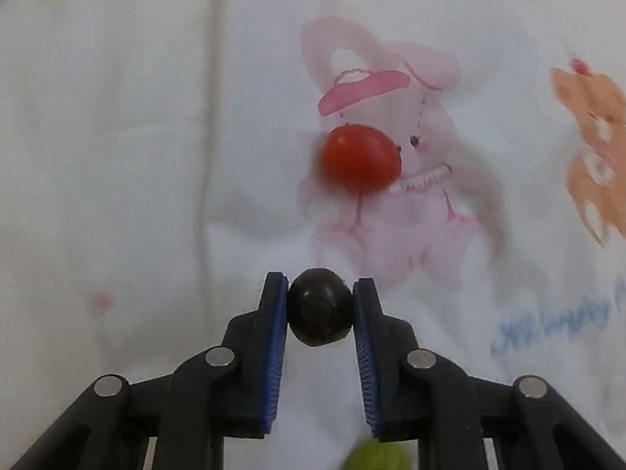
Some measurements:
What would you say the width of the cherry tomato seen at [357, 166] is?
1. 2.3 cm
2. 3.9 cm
2. 3.9 cm
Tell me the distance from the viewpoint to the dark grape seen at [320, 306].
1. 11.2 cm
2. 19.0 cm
1. 11.2 cm
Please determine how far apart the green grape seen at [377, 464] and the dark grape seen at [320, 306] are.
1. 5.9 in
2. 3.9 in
2. 3.9 in
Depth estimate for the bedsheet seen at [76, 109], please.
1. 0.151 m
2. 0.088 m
1. 0.151 m
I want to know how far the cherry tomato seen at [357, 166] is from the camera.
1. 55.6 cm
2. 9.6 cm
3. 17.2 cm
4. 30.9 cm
3. 17.2 cm
